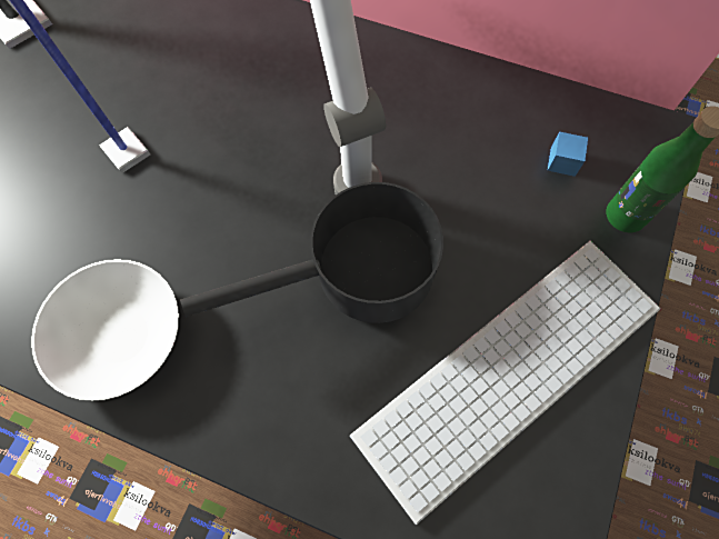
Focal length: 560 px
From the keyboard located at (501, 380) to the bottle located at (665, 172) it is 33 centimeters.
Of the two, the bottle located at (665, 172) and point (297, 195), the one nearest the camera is the bottle located at (665, 172).
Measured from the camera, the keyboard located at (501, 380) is 72 centimeters away.
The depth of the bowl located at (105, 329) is 77 centimeters.
